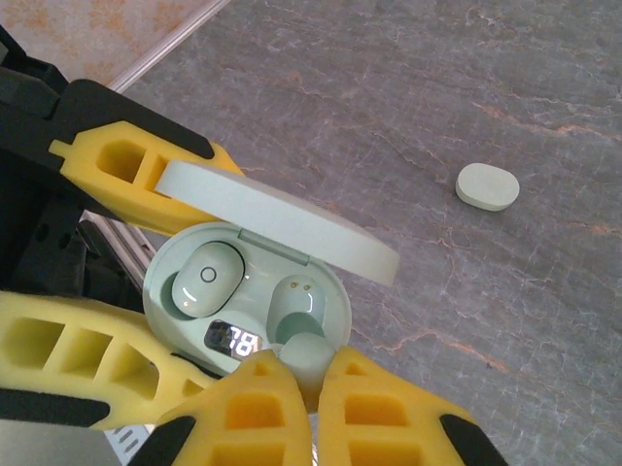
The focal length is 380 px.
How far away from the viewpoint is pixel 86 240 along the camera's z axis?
0.451 m

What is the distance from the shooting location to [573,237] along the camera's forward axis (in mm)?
374

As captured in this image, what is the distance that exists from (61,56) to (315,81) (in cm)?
36.2

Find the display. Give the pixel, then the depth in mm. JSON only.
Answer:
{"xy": [233, 341], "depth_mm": 105}

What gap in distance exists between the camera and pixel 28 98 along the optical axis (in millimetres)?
92

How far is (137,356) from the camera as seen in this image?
100 mm

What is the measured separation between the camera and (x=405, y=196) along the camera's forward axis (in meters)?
0.415

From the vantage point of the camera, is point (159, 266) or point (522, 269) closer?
point (159, 266)

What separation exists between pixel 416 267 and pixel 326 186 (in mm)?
134

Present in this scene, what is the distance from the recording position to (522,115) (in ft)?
1.371

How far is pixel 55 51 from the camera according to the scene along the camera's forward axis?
0.517 metres

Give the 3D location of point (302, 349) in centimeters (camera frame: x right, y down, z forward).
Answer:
(-0.3, 2.7, 8.5)

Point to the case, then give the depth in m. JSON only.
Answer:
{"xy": [251, 291], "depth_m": 0.106}

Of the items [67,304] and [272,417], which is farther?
[67,304]

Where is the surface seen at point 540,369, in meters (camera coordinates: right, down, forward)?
(0.209, 0.129, 0.347)

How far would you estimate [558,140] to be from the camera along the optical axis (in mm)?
403

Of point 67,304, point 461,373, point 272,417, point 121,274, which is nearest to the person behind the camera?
point 272,417

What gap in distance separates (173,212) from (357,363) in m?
0.063

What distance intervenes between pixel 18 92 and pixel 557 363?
16.55 inches

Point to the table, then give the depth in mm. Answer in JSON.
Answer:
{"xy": [437, 78], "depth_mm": 448}
